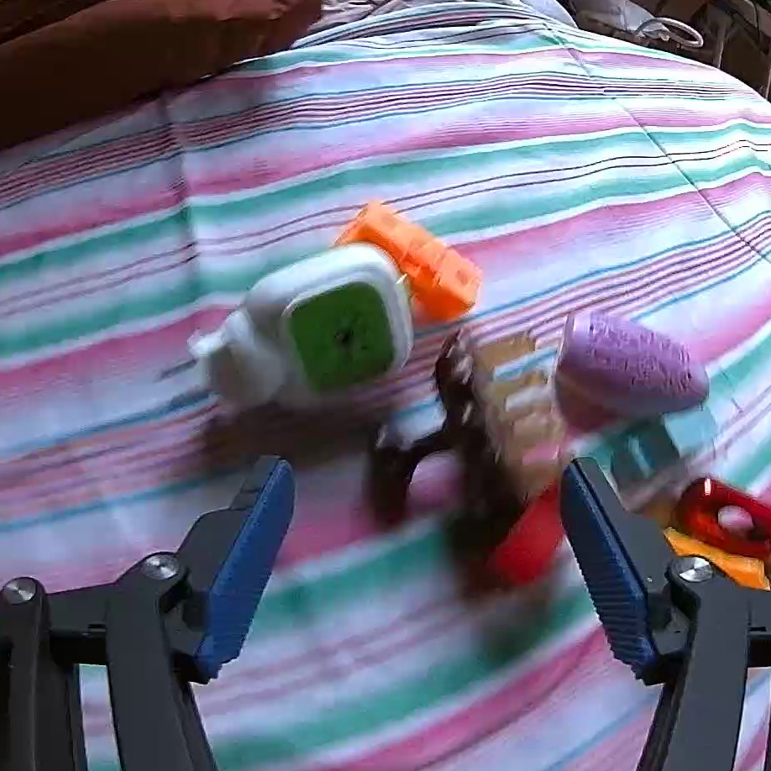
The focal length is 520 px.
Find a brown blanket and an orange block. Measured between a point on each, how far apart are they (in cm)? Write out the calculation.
Brown blanket: pixel (92, 18), depth ≈ 22.3 cm
Orange block: pixel (421, 261), depth ≈ 20.9 cm
Gap across the image ≈ 25.6 cm
Depth gap = 22.3 − 20.9 = 1.4 cm
Distance = √(gap across the image² + depth gap²) = √(25.6² + 1.4²) = 25.6 cm
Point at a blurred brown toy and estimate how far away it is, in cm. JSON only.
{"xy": [488, 437], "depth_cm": 15.0}
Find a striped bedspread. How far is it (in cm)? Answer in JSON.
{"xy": [513, 144], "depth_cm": 31.4}
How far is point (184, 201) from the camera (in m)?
0.238
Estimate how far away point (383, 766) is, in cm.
12.3
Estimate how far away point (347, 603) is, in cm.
15.6
